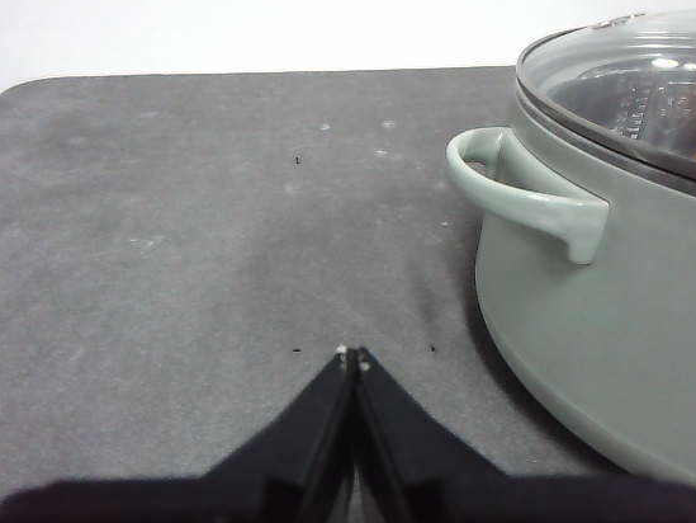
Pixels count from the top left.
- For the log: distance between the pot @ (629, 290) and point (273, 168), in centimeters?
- It comes to 37.0 cm.
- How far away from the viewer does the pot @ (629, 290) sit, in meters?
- 0.198 m or so.
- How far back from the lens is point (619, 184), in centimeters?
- Roughly 18.8 cm.
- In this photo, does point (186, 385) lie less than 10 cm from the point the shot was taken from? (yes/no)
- no
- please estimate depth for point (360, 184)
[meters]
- Approximately 0.485 m.
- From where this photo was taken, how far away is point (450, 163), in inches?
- Approximately 8.7 in.
